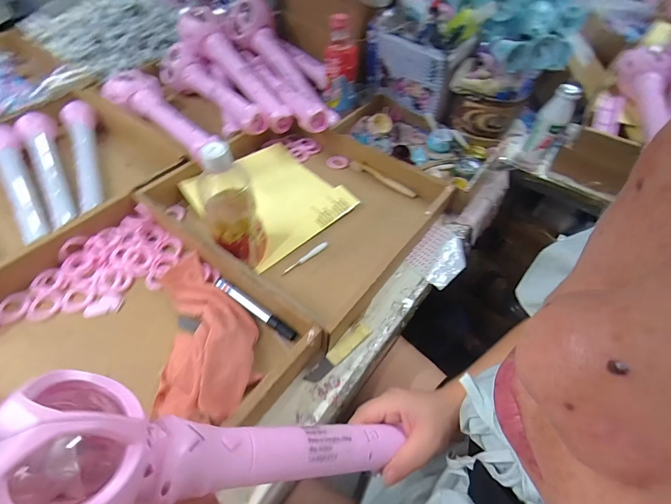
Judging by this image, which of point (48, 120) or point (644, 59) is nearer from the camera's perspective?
point (48, 120)

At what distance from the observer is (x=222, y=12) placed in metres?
0.809

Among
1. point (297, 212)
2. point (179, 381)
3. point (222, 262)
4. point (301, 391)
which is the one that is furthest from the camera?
point (297, 212)

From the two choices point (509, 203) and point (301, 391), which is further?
point (509, 203)

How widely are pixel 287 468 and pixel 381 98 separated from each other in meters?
0.723

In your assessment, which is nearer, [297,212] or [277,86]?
[297,212]

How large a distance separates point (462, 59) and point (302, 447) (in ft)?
2.260

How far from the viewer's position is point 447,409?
34.3 cm

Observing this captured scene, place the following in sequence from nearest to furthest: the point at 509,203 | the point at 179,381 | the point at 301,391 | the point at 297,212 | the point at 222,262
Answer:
the point at 179,381 < the point at 301,391 < the point at 222,262 < the point at 297,212 < the point at 509,203

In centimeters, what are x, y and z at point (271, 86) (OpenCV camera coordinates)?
(-12.6, -32.4, 69.1)

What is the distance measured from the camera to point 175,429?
214mm

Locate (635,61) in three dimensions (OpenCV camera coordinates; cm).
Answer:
(60.5, -38.5, 71.0)

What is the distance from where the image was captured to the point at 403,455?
320 millimetres

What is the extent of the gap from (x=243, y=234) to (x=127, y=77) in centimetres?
48.0

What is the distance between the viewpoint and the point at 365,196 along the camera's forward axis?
0.619 m

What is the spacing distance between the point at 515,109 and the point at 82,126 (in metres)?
0.810

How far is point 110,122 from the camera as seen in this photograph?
2.250 feet

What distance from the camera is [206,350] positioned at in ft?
1.234

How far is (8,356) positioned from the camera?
16.36 inches

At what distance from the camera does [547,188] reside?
71.1 cm

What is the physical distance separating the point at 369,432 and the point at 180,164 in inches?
19.27

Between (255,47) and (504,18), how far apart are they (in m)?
0.481

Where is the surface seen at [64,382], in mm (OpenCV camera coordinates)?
(-150, 72, 195)
